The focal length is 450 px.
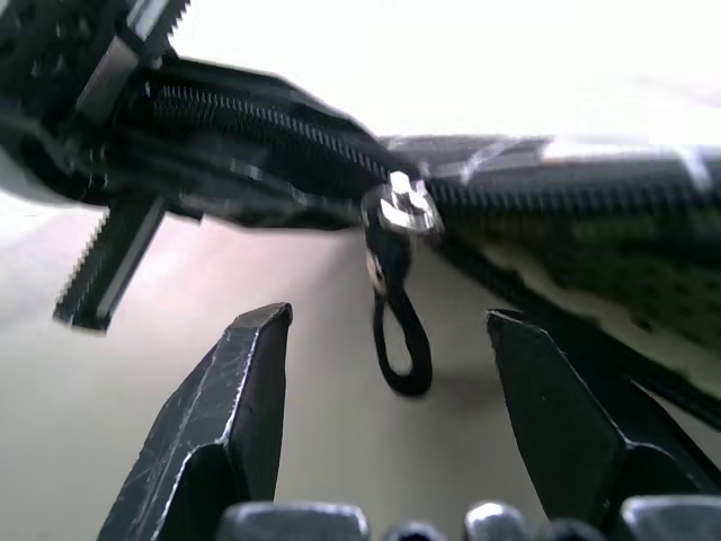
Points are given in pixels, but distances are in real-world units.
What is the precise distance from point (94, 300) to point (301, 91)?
83mm

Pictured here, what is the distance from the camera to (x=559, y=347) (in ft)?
0.249

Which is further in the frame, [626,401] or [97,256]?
[97,256]

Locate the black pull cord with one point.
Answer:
(401, 333)

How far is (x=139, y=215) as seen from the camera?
0.126 m

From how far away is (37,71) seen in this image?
0.324ft

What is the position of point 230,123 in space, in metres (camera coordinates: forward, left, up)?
(0.112, 0.031, 0.037)

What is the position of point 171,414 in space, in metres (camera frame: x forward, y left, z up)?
(0.063, 0.026, -0.021)

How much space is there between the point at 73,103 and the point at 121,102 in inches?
0.49

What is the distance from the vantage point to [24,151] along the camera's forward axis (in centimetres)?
11.1

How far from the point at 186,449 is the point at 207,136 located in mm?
83

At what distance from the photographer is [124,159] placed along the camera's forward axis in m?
0.118

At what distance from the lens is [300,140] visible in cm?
10.3

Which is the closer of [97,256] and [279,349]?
[279,349]

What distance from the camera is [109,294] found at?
0.423 ft

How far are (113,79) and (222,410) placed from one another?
93mm

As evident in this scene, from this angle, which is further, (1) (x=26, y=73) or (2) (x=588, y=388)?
(1) (x=26, y=73)

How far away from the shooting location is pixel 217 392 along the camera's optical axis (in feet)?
0.213
